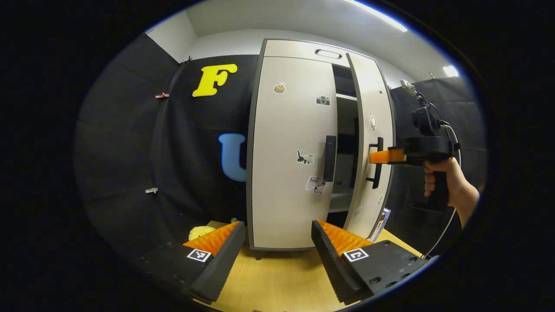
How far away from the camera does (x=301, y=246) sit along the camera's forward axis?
16.85 inches

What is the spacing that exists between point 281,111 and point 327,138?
0.16 m

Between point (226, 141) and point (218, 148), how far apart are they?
0.225 feet

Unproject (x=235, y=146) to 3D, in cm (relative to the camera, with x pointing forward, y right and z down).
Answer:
(76.1, -23.7, -7.4)

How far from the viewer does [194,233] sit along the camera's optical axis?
0.49 meters

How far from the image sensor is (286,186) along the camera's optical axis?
15.93 inches

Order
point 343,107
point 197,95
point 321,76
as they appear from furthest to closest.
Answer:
point 197,95, point 343,107, point 321,76

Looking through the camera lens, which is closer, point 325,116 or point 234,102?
point 325,116

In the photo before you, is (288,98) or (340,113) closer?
(288,98)

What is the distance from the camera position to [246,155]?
766 millimetres

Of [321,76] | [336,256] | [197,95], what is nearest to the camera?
[336,256]

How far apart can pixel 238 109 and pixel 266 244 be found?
0.79 meters

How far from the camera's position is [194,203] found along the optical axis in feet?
2.56

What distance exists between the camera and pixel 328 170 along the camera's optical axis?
0.37 metres

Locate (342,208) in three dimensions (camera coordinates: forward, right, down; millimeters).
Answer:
(446, 246, 213)

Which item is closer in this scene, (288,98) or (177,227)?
(288,98)

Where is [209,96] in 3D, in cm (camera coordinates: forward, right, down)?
(72.8, -43.0, -44.3)

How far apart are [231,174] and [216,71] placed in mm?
803

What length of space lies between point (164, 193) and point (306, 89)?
106.2cm

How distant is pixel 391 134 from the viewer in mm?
361

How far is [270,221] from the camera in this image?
0.42 meters

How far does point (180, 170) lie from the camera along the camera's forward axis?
2.422ft

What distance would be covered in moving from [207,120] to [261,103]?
518mm
